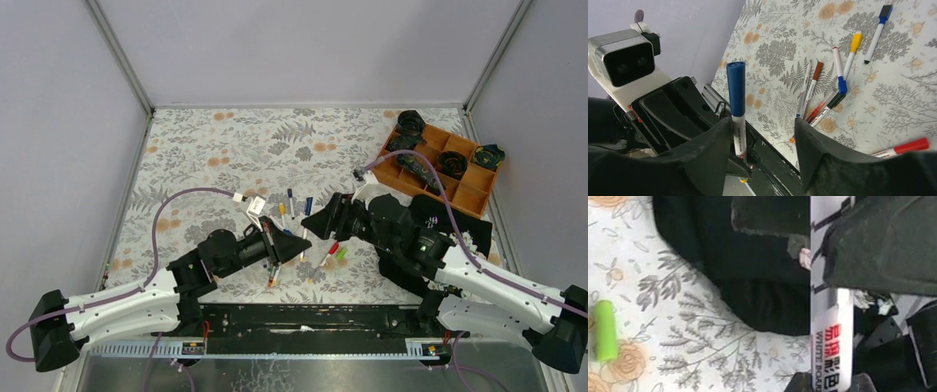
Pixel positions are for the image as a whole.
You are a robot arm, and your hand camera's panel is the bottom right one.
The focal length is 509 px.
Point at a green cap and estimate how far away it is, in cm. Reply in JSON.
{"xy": [606, 329], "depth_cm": 32.8}
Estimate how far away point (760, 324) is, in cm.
42.5
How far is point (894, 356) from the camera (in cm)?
49.5
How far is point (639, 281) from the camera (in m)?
0.372
